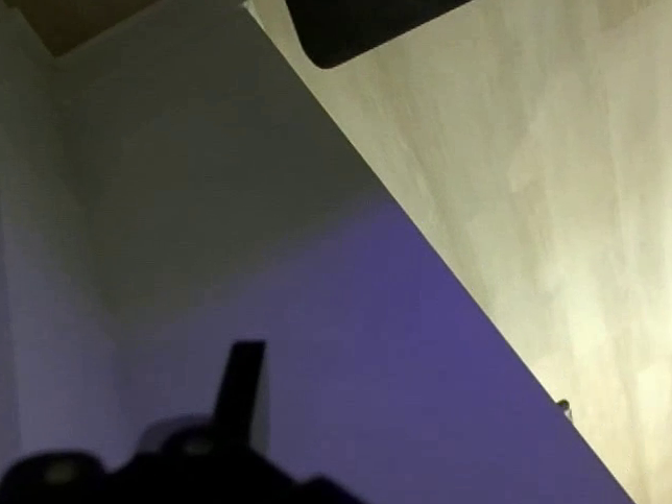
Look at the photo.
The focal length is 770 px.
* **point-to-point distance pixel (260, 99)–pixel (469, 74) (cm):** 90
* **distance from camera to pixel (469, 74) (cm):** 187
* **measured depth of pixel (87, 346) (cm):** 77
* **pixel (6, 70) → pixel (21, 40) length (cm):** 22
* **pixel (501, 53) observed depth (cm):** 187
